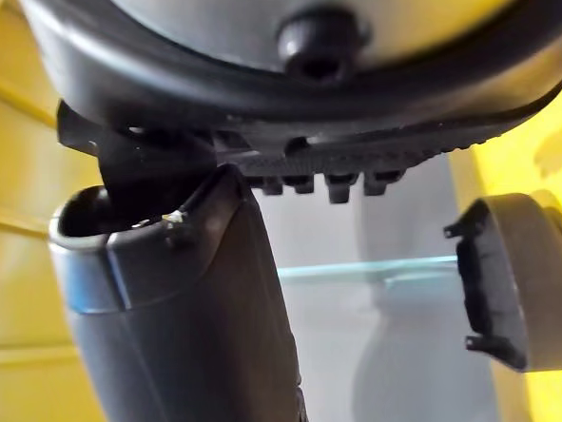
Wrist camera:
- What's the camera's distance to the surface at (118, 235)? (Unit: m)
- About 0.053 m.
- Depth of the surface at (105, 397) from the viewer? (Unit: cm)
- About 6.2 cm.
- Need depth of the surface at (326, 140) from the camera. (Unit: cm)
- About 7.1 cm.
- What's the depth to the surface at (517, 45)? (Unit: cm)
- About 5.1 cm.
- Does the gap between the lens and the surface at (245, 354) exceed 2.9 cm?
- Yes.
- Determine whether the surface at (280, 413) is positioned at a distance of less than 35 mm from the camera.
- No.
